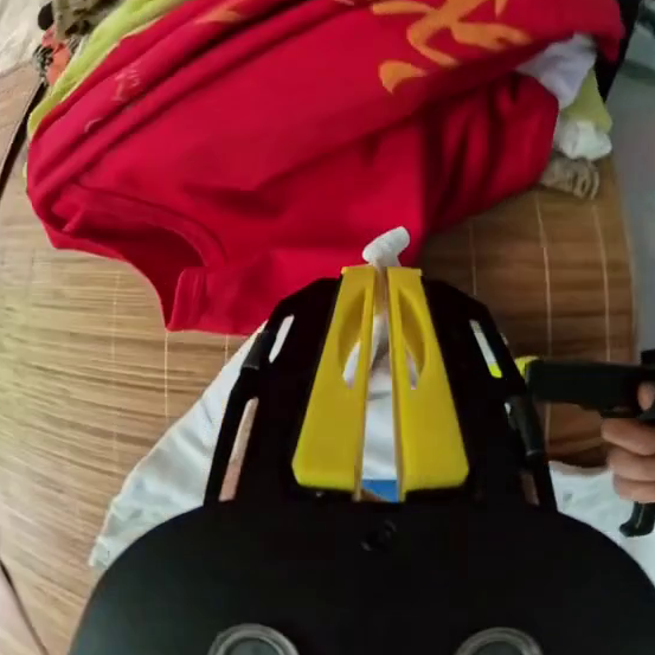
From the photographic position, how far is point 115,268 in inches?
13.67

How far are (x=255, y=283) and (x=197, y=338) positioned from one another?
0.12 m

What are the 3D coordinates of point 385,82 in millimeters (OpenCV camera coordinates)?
(31, -148, 165)

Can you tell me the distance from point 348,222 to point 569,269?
0.25m

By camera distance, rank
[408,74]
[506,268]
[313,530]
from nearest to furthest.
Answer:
[313,530], [408,74], [506,268]

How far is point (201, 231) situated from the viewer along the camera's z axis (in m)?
0.28

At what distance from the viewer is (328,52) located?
0.514 feet

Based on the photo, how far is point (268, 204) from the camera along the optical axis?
27.1 centimetres

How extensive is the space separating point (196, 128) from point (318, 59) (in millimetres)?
92

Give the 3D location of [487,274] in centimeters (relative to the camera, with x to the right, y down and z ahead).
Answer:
(16.0, -5.1, 30.6)

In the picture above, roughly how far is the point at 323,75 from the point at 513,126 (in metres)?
0.20

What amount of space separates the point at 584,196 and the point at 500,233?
5.07 inches

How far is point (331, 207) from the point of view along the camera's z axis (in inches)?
10.64

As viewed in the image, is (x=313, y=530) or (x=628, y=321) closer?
(x=313, y=530)

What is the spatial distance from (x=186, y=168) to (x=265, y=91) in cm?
8.2

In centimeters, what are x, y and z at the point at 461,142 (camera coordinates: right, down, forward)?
(11.4, -16.0, 24.5)

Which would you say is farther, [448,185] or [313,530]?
[448,185]

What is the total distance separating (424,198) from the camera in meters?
0.25

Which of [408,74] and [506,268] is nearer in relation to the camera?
[408,74]

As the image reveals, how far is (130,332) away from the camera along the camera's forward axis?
13.41 inches

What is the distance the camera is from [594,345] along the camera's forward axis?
28.9 cm

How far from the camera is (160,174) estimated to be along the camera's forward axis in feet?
0.71

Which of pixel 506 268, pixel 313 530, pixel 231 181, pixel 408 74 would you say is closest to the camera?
pixel 313 530
